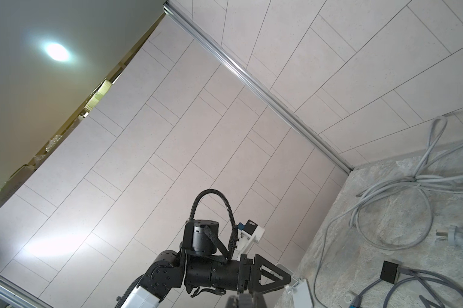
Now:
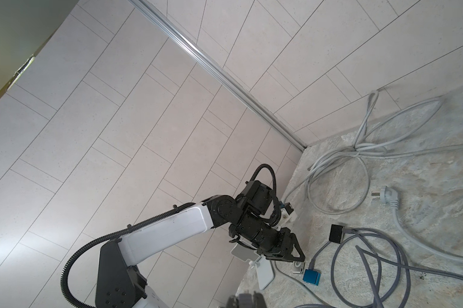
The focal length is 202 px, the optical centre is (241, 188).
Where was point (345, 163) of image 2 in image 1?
[400, 193]
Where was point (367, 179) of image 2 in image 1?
[429, 214]
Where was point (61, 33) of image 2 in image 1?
[133, 64]
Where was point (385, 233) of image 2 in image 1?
[454, 282]
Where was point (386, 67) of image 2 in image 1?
[457, 92]
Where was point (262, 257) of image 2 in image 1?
[300, 283]
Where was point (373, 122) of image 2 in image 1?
[438, 149]
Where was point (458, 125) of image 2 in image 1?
out of view
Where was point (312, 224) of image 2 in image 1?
[359, 256]
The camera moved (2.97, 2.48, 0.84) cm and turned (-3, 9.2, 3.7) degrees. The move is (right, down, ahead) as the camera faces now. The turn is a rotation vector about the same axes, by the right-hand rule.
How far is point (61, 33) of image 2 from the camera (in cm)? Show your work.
Match in image 1: (133, 64)
Lens distortion: small, but non-square pixels can throw off triangulation
Estimated depth ≈ 65.6 cm
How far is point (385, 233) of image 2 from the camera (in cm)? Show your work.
Match in image 1: (454, 282)
Lens distortion: small, but non-square pixels can throw off triangulation
Estimated depth ≈ 40.6 cm
